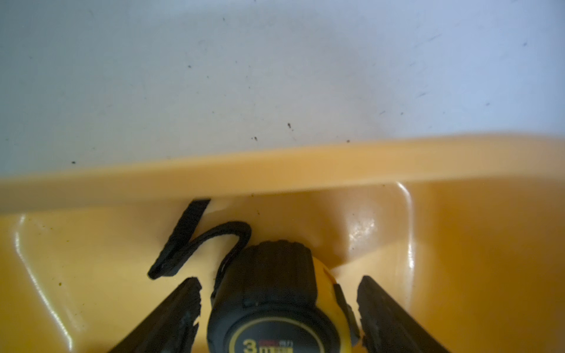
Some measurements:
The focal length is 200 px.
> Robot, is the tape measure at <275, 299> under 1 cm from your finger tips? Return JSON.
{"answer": false}
